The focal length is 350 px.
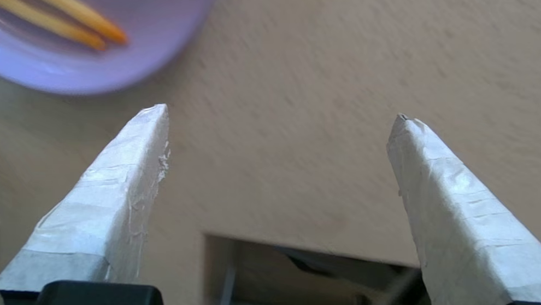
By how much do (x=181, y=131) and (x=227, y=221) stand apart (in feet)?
0.272

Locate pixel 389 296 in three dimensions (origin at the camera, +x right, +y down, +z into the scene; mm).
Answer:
(103, 124, 315)

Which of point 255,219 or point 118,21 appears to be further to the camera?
point 255,219

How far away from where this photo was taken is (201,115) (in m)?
0.231

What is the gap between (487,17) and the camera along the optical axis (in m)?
0.193

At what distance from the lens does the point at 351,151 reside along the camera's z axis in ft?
0.787

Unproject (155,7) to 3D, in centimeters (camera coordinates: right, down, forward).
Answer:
(-6.5, -8.1, 19.1)

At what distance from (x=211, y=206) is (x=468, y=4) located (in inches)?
8.15

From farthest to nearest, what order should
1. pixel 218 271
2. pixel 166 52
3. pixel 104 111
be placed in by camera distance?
pixel 218 271 → pixel 104 111 → pixel 166 52

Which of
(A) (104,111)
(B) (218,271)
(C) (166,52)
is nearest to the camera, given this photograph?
(C) (166,52)

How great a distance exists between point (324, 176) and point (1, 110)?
0.232 metres

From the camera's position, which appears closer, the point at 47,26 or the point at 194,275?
the point at 47,26

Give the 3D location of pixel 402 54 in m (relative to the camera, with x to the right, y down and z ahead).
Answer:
(0.075, -0.056, 0.205)

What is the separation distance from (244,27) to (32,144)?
0.587ft

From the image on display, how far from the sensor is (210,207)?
0.884 ft

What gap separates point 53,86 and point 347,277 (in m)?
0.263

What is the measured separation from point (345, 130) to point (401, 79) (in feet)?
0.148

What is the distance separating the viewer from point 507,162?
0.239 meters

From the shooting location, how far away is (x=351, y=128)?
231mm

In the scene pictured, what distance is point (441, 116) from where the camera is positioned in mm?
224

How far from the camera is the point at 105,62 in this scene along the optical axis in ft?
0.657

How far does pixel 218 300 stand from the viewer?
0.329 m
